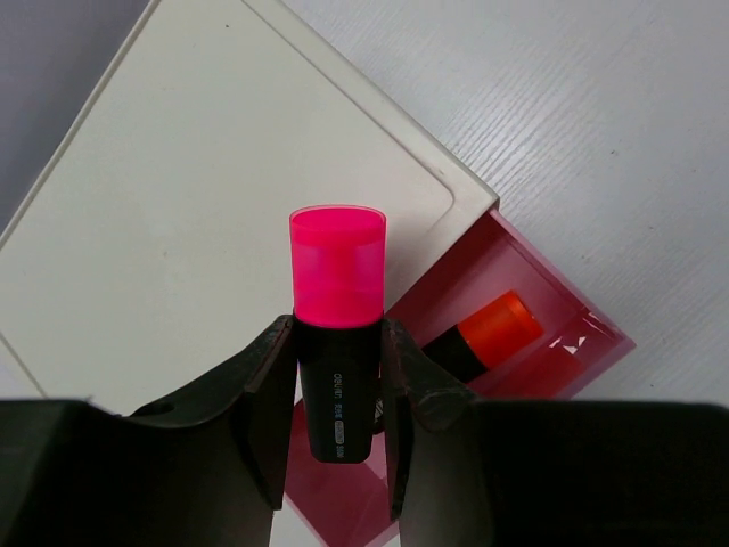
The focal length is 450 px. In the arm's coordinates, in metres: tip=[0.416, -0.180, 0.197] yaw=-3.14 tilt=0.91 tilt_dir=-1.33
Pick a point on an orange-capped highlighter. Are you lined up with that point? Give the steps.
Orange-capped highlighter: pixel (492, 331)
Going straight down, the gripper lands at: (339, 328)
Error right in the image ≈ 0.048 m
Error up in the image ≈ -0.009 m
Image right, in the arm's axes = (cos(yaw), sin(yaw)) = (cos(-3.14), sin(-3.14)) = (-1.000, -0.002)
Image up, in the arm's axes = (-sin(yaw), cos(yaw)) = (0.002, -1.000)
Move = error right * image right + error up * image up = 0.048 * (-1.000, -0.002) + (-0.009) * (0.002, -1.000) = (-0.048, 0.009) m
New position = tip + move = (0.416, -0.180) + (-0.048, 0.009) = (0.368, -0.171) m
Length of the move = sqrt((-0.048)^2 + 0.009^2) = 0.049 m
Lined up (within 0.02 m)? 0.049 >= 0.02, so no
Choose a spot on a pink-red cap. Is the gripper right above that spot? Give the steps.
Pink-red cap: pixel (336, 262)
Going straight down, the gripper lands at: (339, 328)
Error right in the image ≈ 0.007 m
Error up in the image ≈ 0.021 m
Image right, in the arm's axes = (cos(yaw), sin(yaw)) = (cos(-3.14), sin(-3.14)) = (-1.000, -0.002)
Image up, in the arm's axes = (-sin(yaw), cos(yaw)) = (0.002, -1.000)
Move = error right * image right + error up * image up = 0.007 * (-1.000, -0.002) + 0.021 * (0.002, -1.000) = (-0.007, -0.021) m
New position = tip + move = (0.416, -0.180) + (-0.007, -0.021) = (0.409, -0.201) m
Length of the move = sqrt((-0.007)^2 + (-0.021)^2) = 0.022 m
Lined up (within 0.02 m)? 0.022 >= 0.02, so no
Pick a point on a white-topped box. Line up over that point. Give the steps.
White-topped box: pixel (205, 205)
Going straight down, the gripper lands at: (339, 328)
Error right in the image ≈ -0.070 m
Error up in the image ≈ 0.047 m
Image right, in the arm's axes = (cos(yaw), sin(yaw)) = (cos(-3.14), sin(-3.14)) = (-1.000, -0.002)
Image up, in the arm's axes = (-sin(yaw), cos(yaw)) = (0.002, -1.000)
Move = error right * image right + error up * image up = -0.070 * (-1.000, -0.002) + 0.047 * (0.002, -1.000) = (0.070, -0.047) m
New position = tip + move = (0.416, -0.180) + (0.070, -0.047) = (0.486, -0.227) m
Length of the move = sqrt(0.070^2 + (-0.047)^2) = 0.084 m
Lined up to begin with (within 0.02 m)? 0.084 >= 0.02, so no
